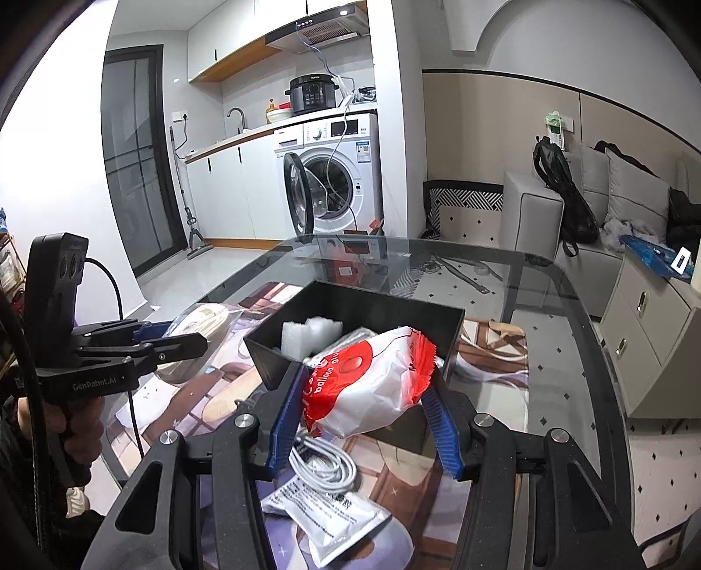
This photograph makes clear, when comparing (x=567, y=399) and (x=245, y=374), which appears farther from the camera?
(x=245, y=374)

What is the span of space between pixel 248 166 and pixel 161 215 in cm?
98.5

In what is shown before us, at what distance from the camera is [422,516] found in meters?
0.15

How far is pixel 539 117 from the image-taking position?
41.93 inches

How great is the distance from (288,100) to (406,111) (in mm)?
1217

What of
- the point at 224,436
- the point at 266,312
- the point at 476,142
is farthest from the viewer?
the point at 476,142

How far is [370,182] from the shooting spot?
122.9 cm

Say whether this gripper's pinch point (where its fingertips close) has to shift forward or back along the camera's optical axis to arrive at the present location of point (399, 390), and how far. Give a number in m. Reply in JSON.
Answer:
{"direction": "back", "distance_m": 0.034}

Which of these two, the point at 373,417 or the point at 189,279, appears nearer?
the point at 373,417

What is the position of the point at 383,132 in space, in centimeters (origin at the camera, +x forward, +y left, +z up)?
(109.3, -9.4, 81.3)

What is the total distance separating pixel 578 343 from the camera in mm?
285

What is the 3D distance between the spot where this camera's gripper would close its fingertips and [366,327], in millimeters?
178

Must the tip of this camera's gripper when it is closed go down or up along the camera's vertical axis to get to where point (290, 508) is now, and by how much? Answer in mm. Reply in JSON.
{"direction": "down", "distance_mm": 112}

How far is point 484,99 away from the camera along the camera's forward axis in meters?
1.17

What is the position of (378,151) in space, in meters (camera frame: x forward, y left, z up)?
(1.172, -0.071, 0.746)

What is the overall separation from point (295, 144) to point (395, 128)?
1.793 feet

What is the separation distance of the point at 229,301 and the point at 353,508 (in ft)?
1.32

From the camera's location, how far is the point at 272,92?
5.352 feet

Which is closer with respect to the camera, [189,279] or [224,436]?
[224,436]

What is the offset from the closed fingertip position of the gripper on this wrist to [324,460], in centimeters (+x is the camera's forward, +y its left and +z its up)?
(7.0, 3.4, -9.7)

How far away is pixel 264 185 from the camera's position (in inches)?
62.17

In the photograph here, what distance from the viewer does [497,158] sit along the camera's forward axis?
1352 mm

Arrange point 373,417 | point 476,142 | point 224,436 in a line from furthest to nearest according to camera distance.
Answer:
point 476,142
point 373,417
point 224,436

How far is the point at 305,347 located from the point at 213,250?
7.502 feet

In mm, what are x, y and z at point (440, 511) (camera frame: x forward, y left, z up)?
(151, -58, -157)

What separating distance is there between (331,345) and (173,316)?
1.43m

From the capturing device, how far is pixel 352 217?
4.466 feet
